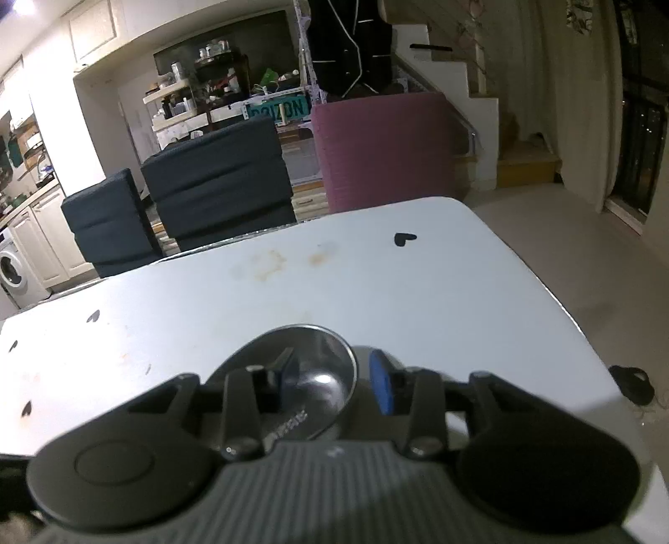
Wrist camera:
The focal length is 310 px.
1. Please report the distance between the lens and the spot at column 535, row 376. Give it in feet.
Close to 0.7 feet.
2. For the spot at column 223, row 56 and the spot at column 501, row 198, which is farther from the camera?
The spot at column 501, row 198 lies farther out.
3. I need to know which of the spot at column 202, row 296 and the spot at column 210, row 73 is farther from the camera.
The spot at column 210, row 73, by depth.
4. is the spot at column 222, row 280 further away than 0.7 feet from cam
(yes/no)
yes
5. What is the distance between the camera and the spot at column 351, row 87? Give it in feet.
It's 4.5 feet away.
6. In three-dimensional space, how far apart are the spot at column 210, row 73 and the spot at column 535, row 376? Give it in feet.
roughly 6.7 feet
